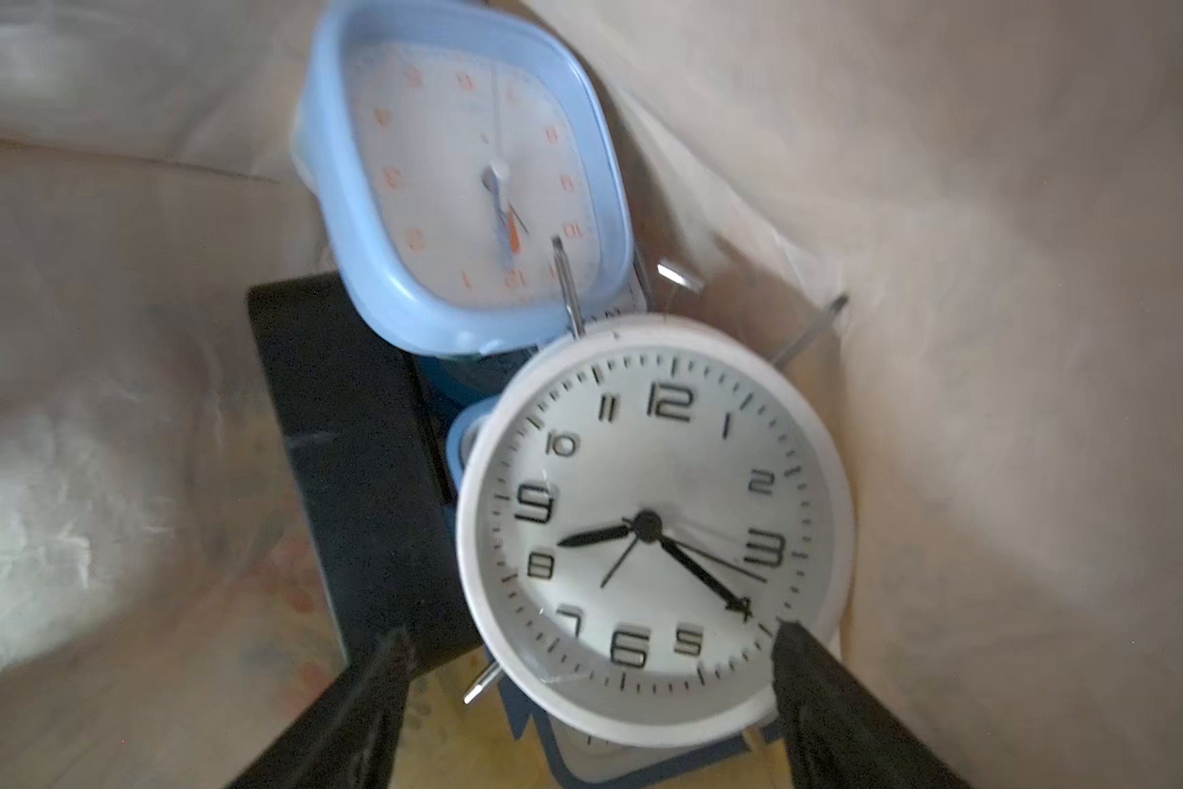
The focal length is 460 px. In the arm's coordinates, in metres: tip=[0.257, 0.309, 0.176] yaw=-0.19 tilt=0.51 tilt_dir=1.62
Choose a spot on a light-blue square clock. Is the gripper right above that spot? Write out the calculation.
Light-blue square clock: pixel (469, 177)
Spot straight below the gripper: (599, 601)
Offset right in the image ≈ -0.038 m
Offset up in the image ≈ 0.111 m
Image right, in the arm's axes = (cos(yaw), sin(yaw)) = (cos(-0.19), sin(-0.19)) = (0.982, -0.189)
Image up, in the arm's axes = (-sin(yaw), cos(yaw)) = (0.189, 0.982)
Move = offset right × image right + offset up × image up = -0.038 × (0.982, -0.189) + 0.111 × (0.189, 0.982) = (-0.016, 0.116) m
New position = tip + move = (0.257, 0.309) + (-0.016, 0.116) = (0.241, 0.425) m
Distance to move = √((-0.016)² + 0.116²) = 0.117 m
Lined up (within 0.02 m)? 0.117 ≥ 0.02, so no
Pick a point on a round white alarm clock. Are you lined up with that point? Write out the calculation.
Round white alarm clock: pixel (653, 529)
Spot straight below the gripper: (599, 601)
Offset right in the image ≈ 0.015 m
Offset up in the image ≈ 0.019 m
Image right, in the arm's axes = (cos(yaw), sin(yaw)) = (cos(-0.19), sin(-0.19)) = (0.982, -0.189)
Image up, in the arm's axes = (-sin(yaw), cos(yaw)) = (0.189, 0.982)
Move = offset right × image right + offset up × image up = 0.015 × (0.982, -0.189) + 0.019 × (0.189, 0.982) = (0.018, 0.016) m
New position = tip + move = (0.257, 0.309) + (0.018, 0.016) = (0.275, 0.325) m
Distance to move = √(0.018² + 0.016²) = 0.024 m
Lined up (within 0.02 m)? 0.024 ≥ 0.02, so no
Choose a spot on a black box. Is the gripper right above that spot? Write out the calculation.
Black box: pixel (356, 453)
Spot straight below the gripper: (599, 601)
Offset right in the image ≈ -0.089 m
Offset up in the image ≈ 0.035 m
Image right, in the arm's axes = (cos(yaw), sin(yaw)) = (cos(-0.19), sin(-0.19)) = (0.982, -0.189)
Image up, in the arm's axes = (-sin(yaw), cos(yaw)) = (0.189, 0.982)
Move = offset right × image right + offset up × image up = -0.089 × (0.982, -0.189) + 0.035 × (0.189, 0.982) = (-0.081, 0.051) m
New position = tip + move = (0.257, 0.309) + (-0.081, 0.051) = (0.176, 0.360) m
Distance to move = √((-0.081)² + 0.051²) = 0.096 m
Lined up (within 0.02 m)? 0.096 ≥ 0.02, so no
